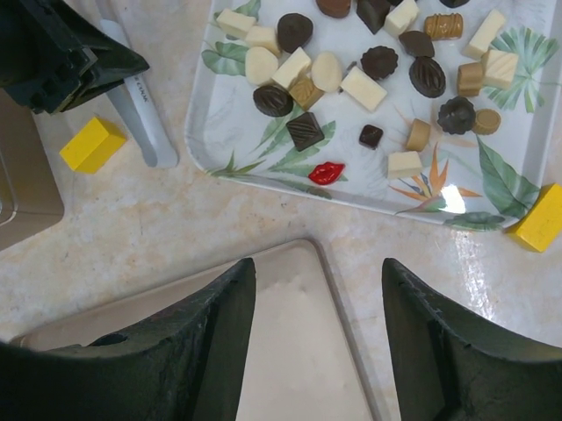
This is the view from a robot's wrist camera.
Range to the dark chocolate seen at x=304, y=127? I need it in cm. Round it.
33 cm

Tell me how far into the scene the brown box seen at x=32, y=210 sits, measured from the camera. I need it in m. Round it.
0.34 m

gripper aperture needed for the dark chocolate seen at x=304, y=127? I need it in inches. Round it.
1 in

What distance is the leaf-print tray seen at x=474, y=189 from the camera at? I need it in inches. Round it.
13 in

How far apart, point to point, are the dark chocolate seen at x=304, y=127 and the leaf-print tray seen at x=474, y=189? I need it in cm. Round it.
15 cm

